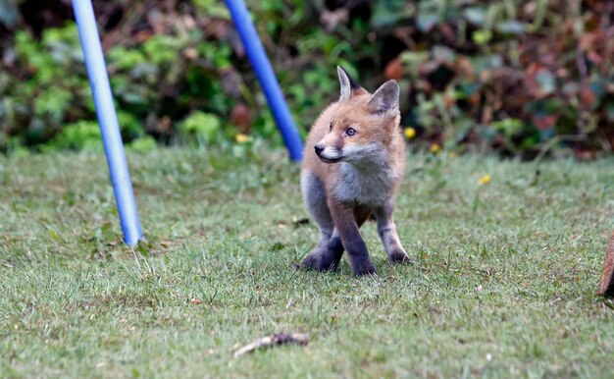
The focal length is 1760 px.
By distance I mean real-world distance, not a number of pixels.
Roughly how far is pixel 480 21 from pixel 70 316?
11.3 metres

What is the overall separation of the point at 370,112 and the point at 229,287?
1.44 m

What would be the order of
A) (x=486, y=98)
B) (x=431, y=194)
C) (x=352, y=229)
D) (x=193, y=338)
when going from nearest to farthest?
(x=193, y=338) → (x=352, y=229) → (x=431, y=194) → (x=486, y=98)

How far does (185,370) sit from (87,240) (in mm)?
4624

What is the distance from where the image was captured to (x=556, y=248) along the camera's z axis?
949cm

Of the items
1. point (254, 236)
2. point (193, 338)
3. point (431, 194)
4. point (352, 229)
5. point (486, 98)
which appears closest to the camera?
point (193, 338)

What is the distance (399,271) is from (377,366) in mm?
2747

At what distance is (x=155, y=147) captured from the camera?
17906 millimetres

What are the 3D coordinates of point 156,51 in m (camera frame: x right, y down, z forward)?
(-1.65, -1.51, 19.31)

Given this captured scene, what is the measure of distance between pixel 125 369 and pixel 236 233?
17.1ft

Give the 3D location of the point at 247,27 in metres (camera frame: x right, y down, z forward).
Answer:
(-0.47, -1.28, 13.99)

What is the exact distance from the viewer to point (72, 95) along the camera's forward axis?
18.9m

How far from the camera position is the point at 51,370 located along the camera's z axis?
20.4 feet

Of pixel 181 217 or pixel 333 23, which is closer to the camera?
pixel 181 217

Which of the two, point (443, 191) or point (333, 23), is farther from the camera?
point (333, 23)

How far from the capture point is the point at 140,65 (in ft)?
62.1

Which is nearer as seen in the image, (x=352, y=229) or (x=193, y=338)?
(x=193, y=338)

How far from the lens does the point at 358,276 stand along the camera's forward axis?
8.73 m

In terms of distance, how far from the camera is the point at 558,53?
57.8ft

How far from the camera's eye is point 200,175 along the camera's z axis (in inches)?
564

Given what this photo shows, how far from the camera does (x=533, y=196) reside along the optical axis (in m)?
12.9

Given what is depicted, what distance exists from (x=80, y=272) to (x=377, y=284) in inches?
70.3

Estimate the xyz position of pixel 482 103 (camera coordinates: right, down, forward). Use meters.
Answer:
(1.83, -0.90, 18.45)
